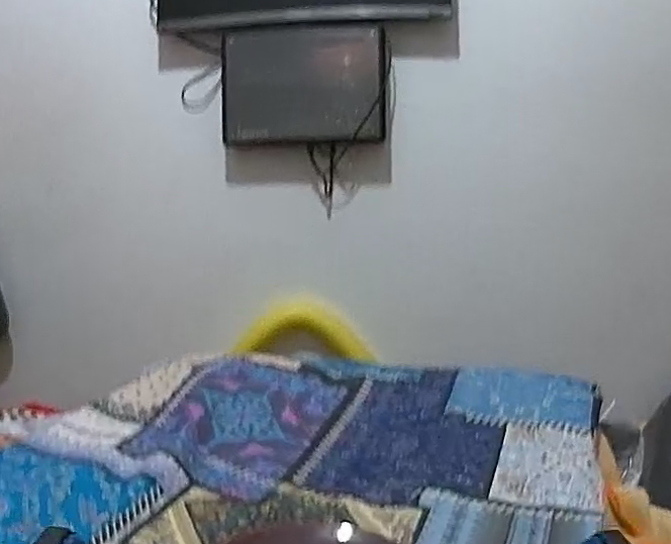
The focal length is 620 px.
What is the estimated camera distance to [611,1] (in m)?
1.38

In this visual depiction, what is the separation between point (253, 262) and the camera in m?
1.58

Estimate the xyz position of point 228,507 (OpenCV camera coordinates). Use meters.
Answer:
(-0.106, 0.230, 0.581)

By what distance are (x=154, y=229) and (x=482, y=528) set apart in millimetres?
1267

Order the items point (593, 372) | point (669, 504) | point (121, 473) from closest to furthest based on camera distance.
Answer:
point (121, 473)
point (669, 504)
point (593, 372)

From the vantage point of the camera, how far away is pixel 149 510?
54.8 centimetres

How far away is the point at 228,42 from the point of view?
142.4cm

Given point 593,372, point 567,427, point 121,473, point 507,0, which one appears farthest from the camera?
point 593,372

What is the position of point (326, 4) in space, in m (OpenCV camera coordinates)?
(-0.018, -0.638, 1.391)

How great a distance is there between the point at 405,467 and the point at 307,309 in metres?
0.93

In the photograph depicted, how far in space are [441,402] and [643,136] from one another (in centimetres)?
105.4

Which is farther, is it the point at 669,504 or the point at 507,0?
the point at 507,0

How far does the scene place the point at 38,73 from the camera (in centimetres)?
155.4

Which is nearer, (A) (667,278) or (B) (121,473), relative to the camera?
(B) (121,473)

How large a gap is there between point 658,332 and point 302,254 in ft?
3.15

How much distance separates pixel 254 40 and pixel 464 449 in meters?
1.11

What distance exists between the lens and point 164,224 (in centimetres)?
159.0

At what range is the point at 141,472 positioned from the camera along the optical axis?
0.59 meters

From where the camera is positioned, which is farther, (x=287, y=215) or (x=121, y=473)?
(x=287, y=215)

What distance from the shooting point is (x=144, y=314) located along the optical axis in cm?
163.3

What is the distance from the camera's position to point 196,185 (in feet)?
5.14

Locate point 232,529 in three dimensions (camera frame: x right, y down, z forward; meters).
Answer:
(-0.096, 0.237, 0.540)

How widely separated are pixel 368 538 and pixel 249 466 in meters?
0.20
